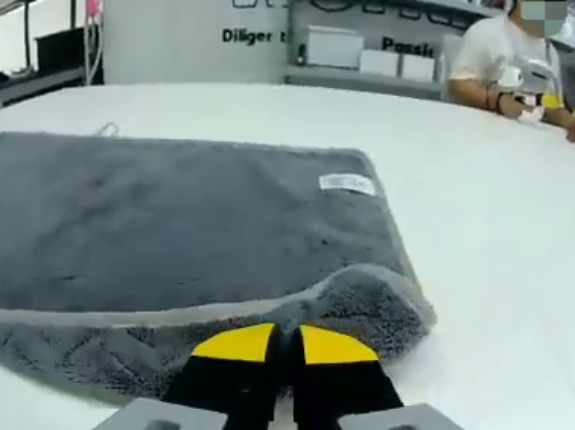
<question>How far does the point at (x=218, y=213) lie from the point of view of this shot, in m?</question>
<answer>Around 0.240 metres.</answer>
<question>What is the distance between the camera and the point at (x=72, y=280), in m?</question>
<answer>0.162 metres or so.</answer>
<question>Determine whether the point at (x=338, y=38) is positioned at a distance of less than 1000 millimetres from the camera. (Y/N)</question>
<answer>N.</answer>
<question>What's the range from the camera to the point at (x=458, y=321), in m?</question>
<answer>Close to 0.160 metres.</answer>
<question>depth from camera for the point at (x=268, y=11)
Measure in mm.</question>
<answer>Its depth is about 2172 millimetres.</answer>
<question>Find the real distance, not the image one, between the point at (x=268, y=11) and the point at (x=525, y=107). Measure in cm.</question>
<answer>Around 213.7 centimetres, point to point.</answer>
